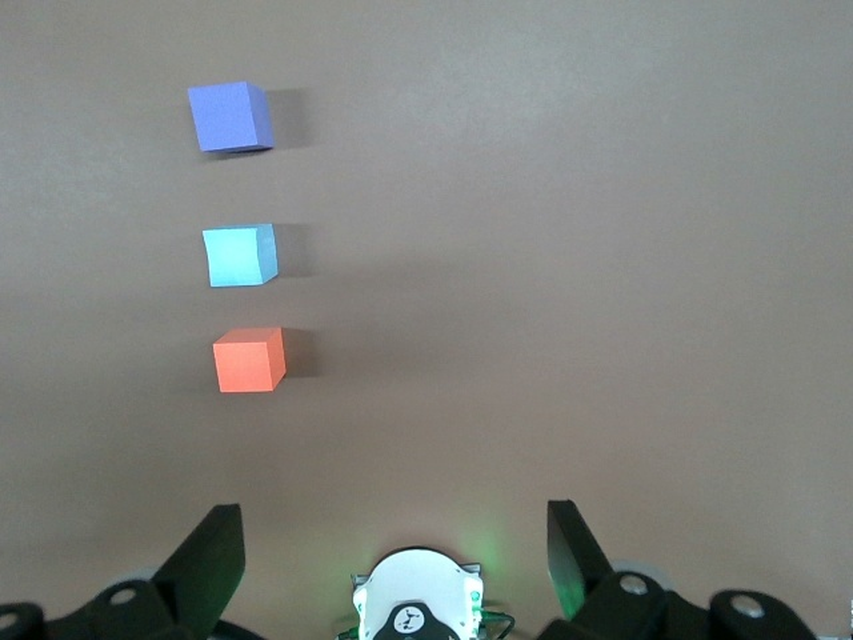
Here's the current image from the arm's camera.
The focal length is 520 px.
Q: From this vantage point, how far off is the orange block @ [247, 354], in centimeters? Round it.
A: 58 cm.
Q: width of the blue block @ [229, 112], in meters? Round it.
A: 0.07 m.
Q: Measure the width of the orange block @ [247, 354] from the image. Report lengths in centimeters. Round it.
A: 8 cm.
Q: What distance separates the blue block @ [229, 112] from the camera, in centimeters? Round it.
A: 51 cm.
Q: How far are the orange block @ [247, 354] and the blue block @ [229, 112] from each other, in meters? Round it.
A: 0.26 m.
